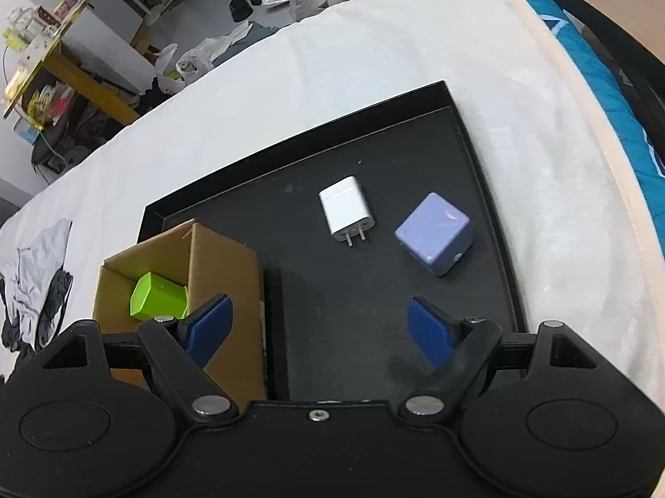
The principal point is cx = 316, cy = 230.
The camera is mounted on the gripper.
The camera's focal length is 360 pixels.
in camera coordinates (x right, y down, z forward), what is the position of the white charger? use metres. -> (0.022, -0.007, 0.316)
